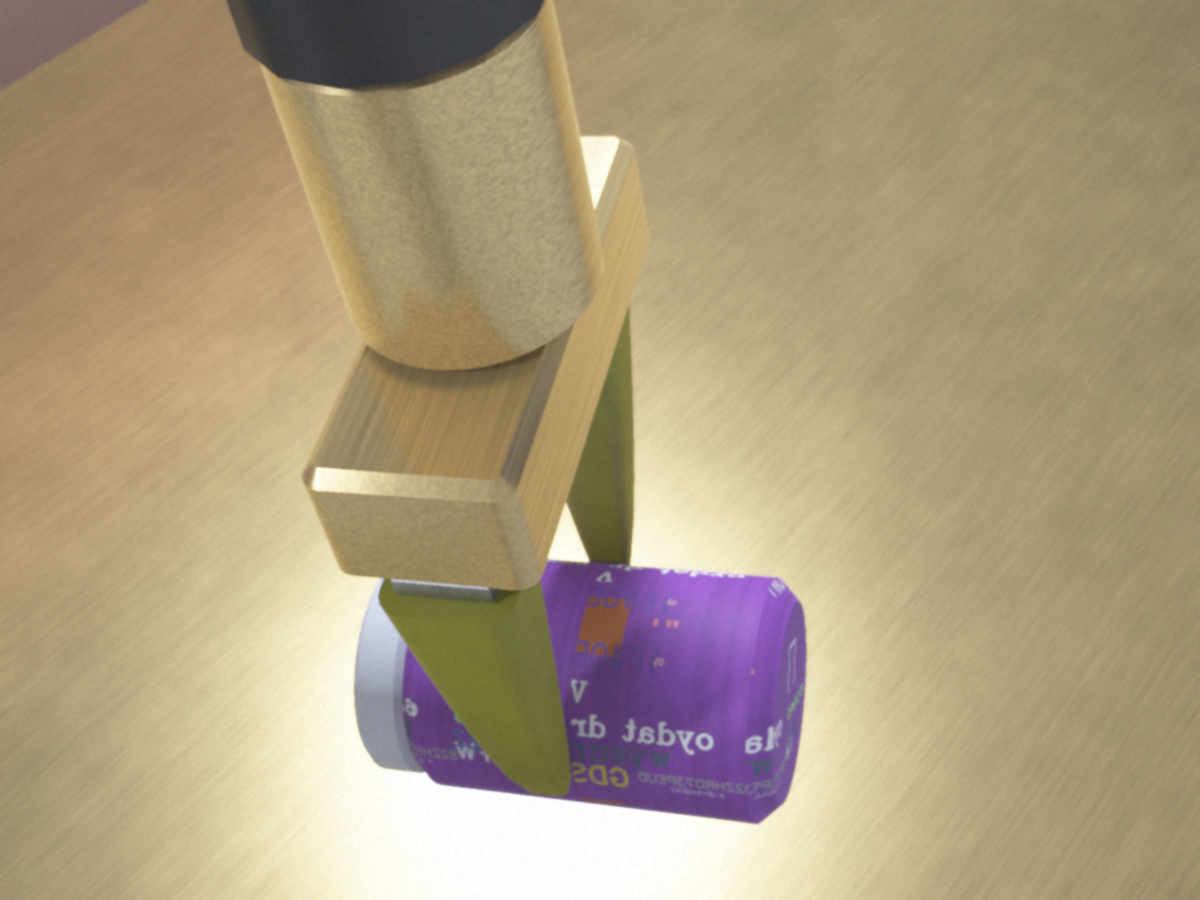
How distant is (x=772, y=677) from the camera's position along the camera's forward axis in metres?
0.444

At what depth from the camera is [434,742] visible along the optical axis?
46.7 centimetres

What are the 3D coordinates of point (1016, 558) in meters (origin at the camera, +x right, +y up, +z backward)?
(0.171, -0.045, -0.689)

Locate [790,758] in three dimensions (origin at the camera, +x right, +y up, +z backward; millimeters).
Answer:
(54, -88, -478)

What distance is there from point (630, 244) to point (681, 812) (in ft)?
0.526

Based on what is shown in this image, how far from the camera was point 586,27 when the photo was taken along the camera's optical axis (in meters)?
0.922

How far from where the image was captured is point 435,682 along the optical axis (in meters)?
0.395

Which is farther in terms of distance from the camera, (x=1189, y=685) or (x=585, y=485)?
(x=1189, y=685)

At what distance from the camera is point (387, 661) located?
47.0cm

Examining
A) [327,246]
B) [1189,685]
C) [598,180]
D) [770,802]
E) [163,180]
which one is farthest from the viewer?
[163,180]

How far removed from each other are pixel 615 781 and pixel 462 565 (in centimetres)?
12.6

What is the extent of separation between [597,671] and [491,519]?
0.121 m

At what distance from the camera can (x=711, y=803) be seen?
45.4 centimetres

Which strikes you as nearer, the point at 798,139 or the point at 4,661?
the point at 4,661

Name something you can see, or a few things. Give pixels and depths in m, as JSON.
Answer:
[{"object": "jar", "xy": [634, 693], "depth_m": 0.448}]

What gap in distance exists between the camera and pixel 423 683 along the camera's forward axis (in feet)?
1.521

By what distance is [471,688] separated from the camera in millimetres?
393

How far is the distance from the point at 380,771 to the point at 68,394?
0.244m
